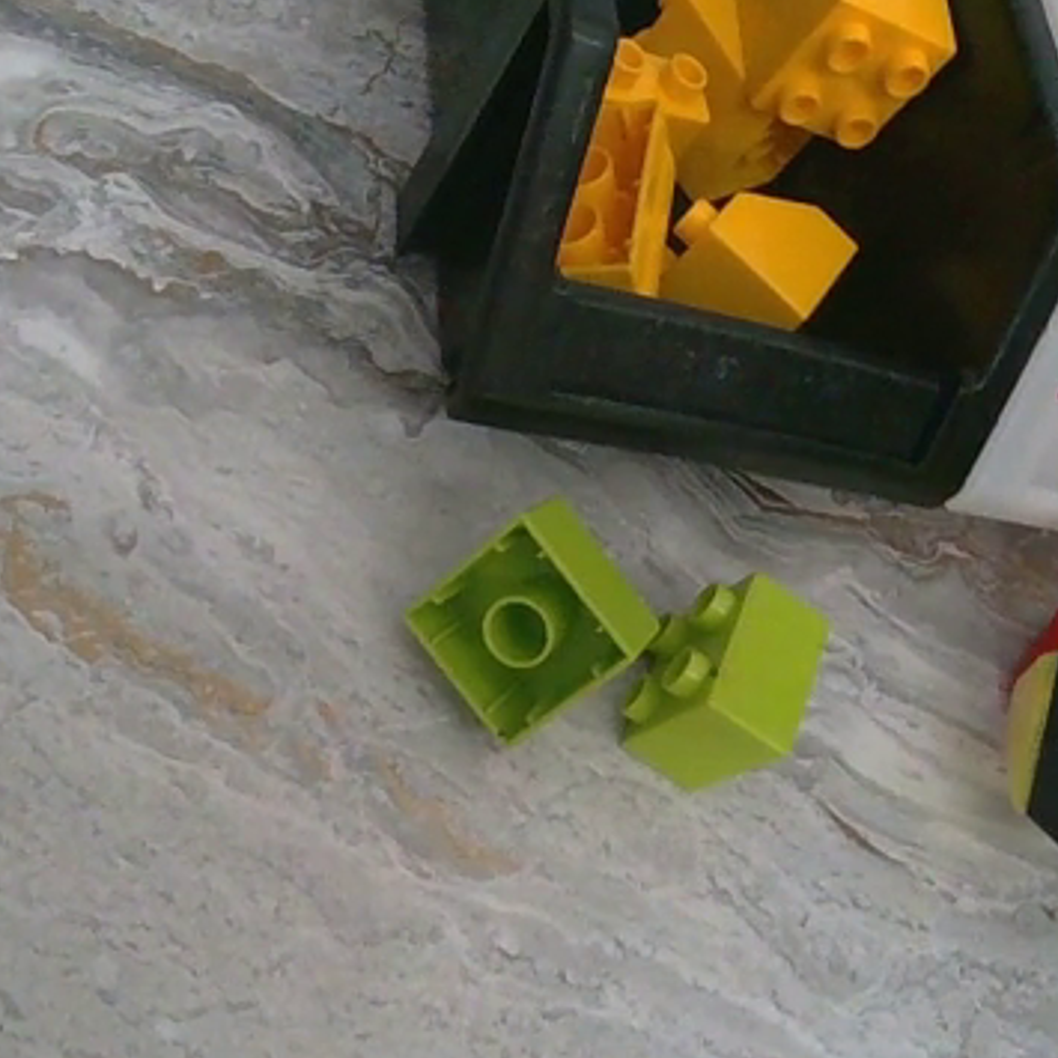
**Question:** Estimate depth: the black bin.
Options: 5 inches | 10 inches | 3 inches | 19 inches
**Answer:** 10 inches

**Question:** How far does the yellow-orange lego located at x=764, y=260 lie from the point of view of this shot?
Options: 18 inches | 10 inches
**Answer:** 10 inches

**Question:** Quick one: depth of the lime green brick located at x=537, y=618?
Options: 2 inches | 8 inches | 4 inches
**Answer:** 8 inches

